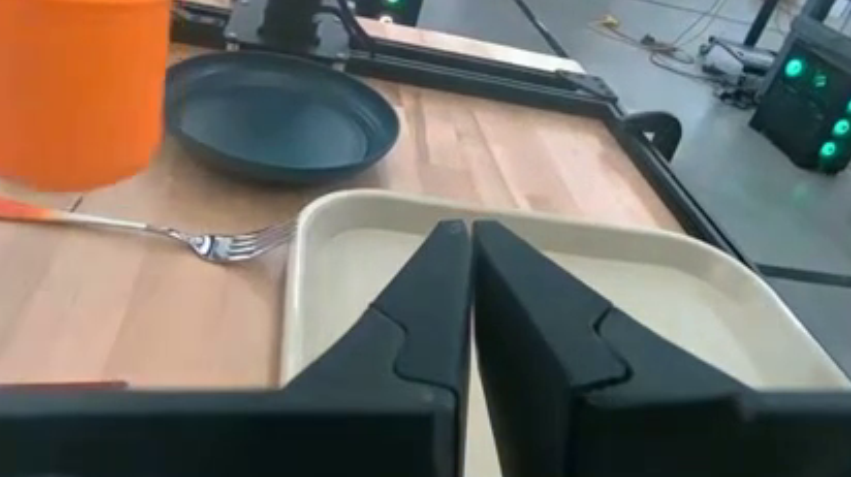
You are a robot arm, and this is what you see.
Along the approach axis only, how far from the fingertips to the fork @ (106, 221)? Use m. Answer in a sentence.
That'd be 0.275 m.
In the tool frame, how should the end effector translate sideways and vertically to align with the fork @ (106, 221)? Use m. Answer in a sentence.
Move the gripper 0.201 m left and 0.134 m down.
